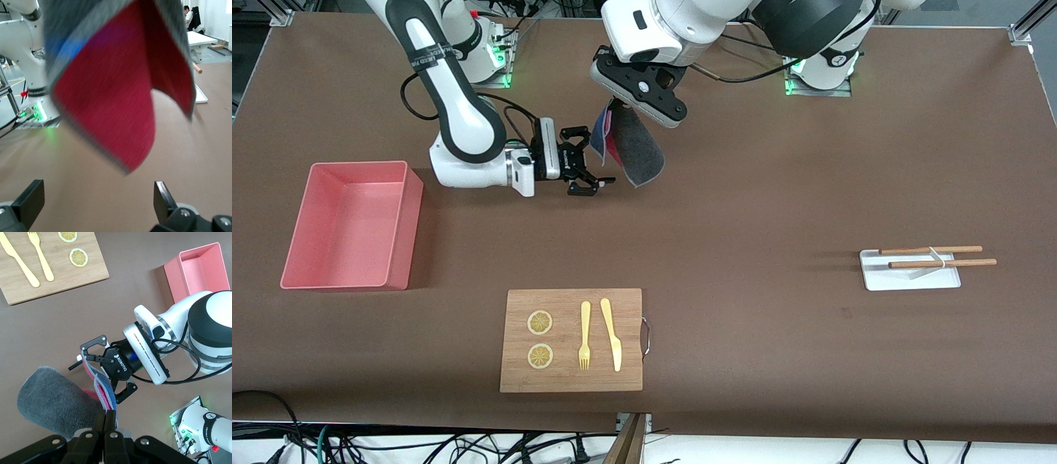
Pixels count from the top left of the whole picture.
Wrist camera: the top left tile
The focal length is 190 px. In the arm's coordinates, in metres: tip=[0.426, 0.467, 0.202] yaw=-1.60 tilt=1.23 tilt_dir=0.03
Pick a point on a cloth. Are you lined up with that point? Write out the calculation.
Cloth: pixel (107, 96)
Spot straight below the gripper: (100, 184)
Error right in the picture ≈ 0.020 m
Error up in the picture ≈ 0.013 m
Picture right, in the arm's axes = (cos(yaw), sin(yaw)) = (cos(-1.60), sin(-1.60)) = (-0.029, -1.000)
Picture up, in the arm's axes = (-sin(yaw), cos(yaw)) = (1.000, -0.029)
Move = error right × picture right + error up × picture up = 0.020 × (-0.029, -1.000) + 0.013 × (1.000, -0.029) = (0.012, -0.020) m
New position = tip + move = (0.426, 0.467) + (0.012, -0.020) = (0.438, 0.447) m
Distance to move = √(0.012² + (-0.020)²) = 0.023 m
Lined up (within 0.02 m)? 0.023 ≥ 0.02, so no
